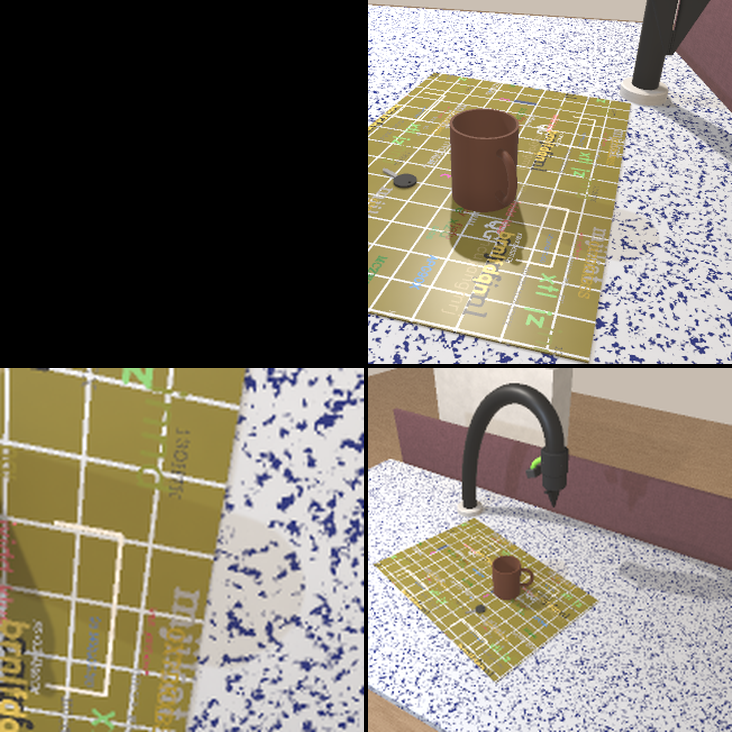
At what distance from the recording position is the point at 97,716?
0.32 metres

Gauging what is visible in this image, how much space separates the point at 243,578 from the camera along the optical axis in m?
0.29

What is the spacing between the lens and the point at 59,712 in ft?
1.06

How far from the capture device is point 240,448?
272 millimetres

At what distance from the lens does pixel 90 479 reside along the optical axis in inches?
11.28
